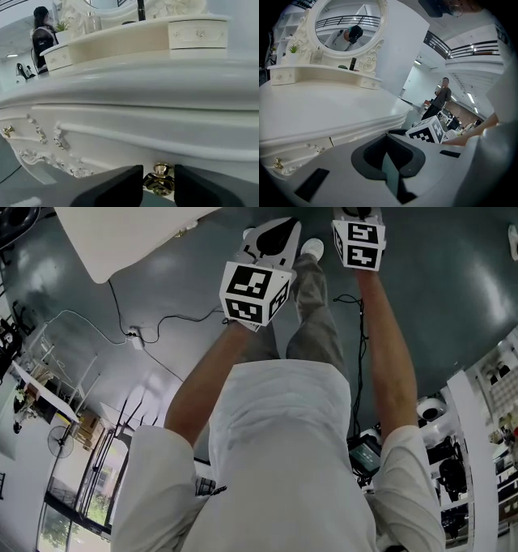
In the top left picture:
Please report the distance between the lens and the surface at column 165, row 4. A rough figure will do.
Approx. 14 inches
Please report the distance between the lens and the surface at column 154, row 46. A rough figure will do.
Approx. 15 inches
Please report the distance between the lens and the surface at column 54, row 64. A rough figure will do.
Approx. 20 inches
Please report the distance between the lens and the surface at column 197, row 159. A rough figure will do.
Approx. 3 inches
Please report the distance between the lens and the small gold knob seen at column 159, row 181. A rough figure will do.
Approx. 4 inches
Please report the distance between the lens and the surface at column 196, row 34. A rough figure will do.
Approx. 10 inches
